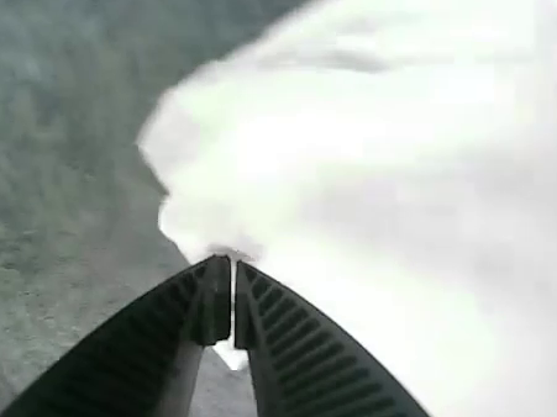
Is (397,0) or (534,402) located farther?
(534,402)

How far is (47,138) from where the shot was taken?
0.154 metres

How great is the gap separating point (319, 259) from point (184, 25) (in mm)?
77

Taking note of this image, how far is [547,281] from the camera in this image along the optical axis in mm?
173

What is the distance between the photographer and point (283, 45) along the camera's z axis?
0.131 metres

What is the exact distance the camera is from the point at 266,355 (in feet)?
0.336

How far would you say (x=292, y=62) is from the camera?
0.440ft

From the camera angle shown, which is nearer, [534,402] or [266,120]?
[266,120]

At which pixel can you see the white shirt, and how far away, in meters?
[418,159], 0.149 meters

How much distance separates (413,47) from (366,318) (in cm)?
8.9

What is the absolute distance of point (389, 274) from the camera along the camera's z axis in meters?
0.168

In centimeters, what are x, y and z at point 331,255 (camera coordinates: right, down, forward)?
(1.6, 1.4, 16.6)

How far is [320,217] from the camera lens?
157 millimetres

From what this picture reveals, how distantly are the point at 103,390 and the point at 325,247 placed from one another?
0.087 m

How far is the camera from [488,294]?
0.174 meters

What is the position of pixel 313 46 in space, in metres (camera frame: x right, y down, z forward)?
(0.008, -0.039, 0.131)

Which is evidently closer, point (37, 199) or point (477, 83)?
point (477, 83)

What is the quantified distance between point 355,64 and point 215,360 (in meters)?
0.128
